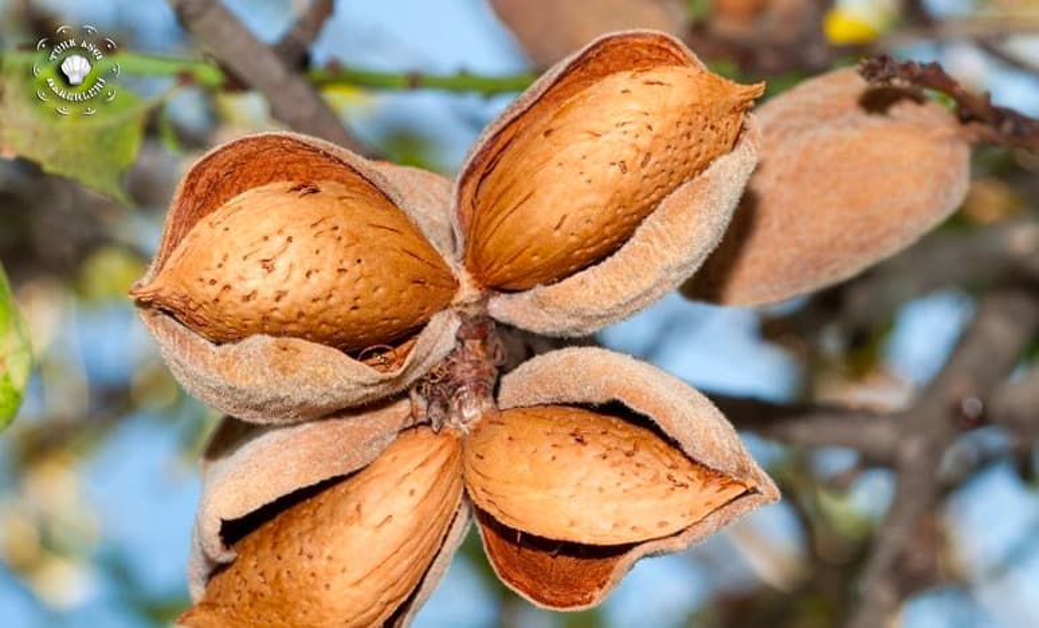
The z-distance from the camera to the tan almond shell located at <305, 270> is 9 in.
